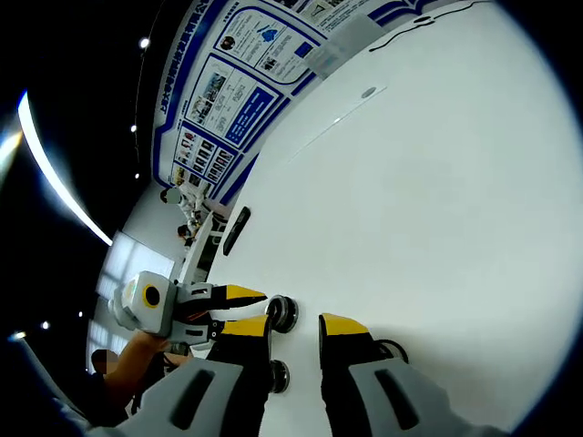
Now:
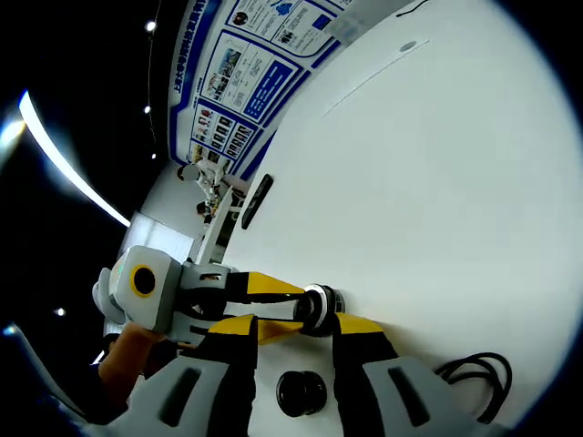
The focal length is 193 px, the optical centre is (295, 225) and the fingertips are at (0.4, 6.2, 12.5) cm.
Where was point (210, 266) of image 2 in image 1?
[198, 284]
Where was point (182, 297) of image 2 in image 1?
[178, 309]
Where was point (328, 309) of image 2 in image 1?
[286, 313]
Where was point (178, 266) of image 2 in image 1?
[174, 286]
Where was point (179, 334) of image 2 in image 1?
[177, 337]
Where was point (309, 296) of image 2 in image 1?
[274, 303]
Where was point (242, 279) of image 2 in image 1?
[222, 291]
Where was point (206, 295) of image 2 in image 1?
[197, 305]
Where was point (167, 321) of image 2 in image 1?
[168, 327]
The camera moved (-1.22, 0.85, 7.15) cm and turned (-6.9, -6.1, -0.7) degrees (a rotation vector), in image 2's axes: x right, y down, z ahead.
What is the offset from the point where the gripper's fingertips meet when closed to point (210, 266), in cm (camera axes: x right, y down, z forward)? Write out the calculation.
In image 1: (198, 284)
Lens distortion: too large to triangulate
Estimated depth: about 17.0 cm
Right of the camera: about -8.1 cm
Down from the camera: about 3.9 cm
From the fingertips = (right, down, depth) - fingertips = (-8.1, 3.9, 17.0) - (0.4, 6.2, 12.5) = (-8.5, -2.3, 4.5) cm
Between the fingers? no
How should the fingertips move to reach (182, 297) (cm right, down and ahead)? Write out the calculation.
In image 1: (178, 309)
Lens distortion: too large to triangulate
Estimated depth: about 15.6 cm
Right of the camera: about -11.0 cm
Down from the camera: about 7.0 cm
From the fingertips = (right, down, depth) - fingertips = (-11.0, 7.0, 15.6) - (0.4, 6.2, 12.5) = (-11.4, 0.8, 3.1) cm
Between the fingers? no
